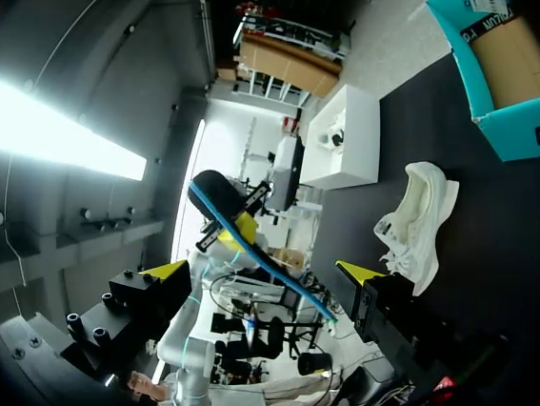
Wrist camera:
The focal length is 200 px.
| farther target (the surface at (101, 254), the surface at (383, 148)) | the surface at (101, 254) |
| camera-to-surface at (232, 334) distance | 4.33m |
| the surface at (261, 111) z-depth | 4.96m |
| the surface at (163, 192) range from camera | 4.65m |
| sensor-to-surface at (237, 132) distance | 4.90m |
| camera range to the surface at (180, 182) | 4.72m |
